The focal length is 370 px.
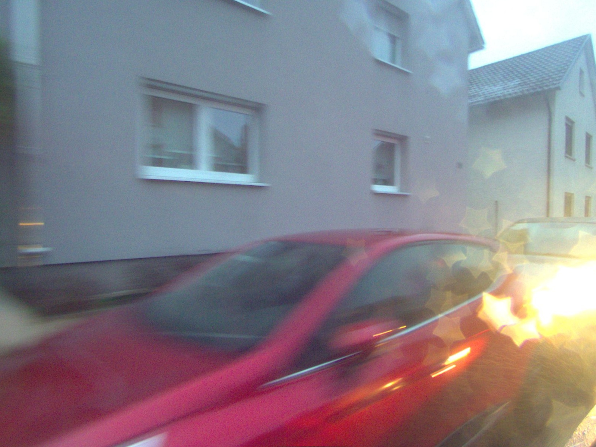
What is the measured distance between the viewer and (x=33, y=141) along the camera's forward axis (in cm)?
433

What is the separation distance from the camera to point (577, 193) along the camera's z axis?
1445cm

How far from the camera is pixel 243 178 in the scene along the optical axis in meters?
6.22

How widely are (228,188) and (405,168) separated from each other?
15.1ft

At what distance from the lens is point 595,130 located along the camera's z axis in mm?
16596

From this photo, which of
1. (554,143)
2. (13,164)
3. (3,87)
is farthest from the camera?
(554,143)

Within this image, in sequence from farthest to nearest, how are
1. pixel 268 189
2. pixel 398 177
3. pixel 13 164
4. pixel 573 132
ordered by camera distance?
pixel 573 132
pixel 398 177
pixel 268 189
pixel 13 164

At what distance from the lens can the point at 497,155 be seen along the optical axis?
14.0m

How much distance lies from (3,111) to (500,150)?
1492cm

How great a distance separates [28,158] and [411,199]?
23.4 ft

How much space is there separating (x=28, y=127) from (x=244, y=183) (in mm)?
2765

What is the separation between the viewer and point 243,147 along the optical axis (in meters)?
6.39

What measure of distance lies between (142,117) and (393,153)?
5899mm

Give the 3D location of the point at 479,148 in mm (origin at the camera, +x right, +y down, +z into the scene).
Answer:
(7493, -2976, 14946)

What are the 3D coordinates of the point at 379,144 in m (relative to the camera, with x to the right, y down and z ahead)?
(1.92, -1.78, 8.61)

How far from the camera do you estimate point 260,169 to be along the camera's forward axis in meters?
6.37

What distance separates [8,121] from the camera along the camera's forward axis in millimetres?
3480

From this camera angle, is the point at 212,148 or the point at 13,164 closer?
the point at 13,164

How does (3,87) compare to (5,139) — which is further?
(5,139)

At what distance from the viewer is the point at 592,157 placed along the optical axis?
55.5 feet

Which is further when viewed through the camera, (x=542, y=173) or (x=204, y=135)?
(x=542, y=173)

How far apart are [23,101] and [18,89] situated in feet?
1.60

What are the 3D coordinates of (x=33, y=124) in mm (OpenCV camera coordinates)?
(-2999, -1076, 4322)
